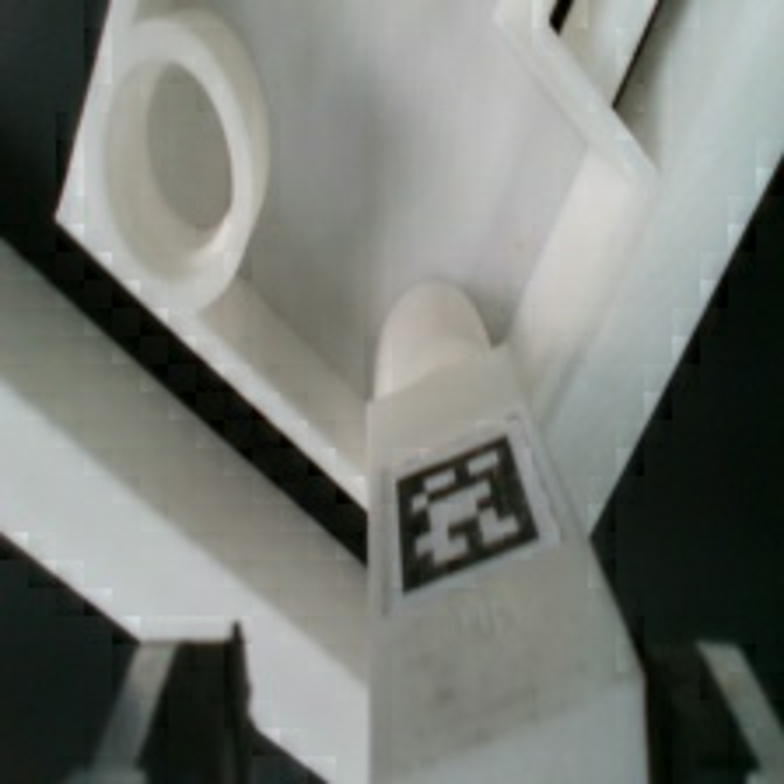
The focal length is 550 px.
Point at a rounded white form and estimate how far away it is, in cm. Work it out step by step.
Position in the image: (432, 327)
Opposite edges: (380, 350), (472, 309)
Size in the image = √((472 - 380)² + (350 - 309)²) = 101 px
Actual size ≈ 2.5 cm
Depth = focal length × actual size / size in the image = 550 × 2.5 / 101 = 13.6 cm
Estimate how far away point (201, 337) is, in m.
0.120
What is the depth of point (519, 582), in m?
0.077
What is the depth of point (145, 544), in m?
0.127
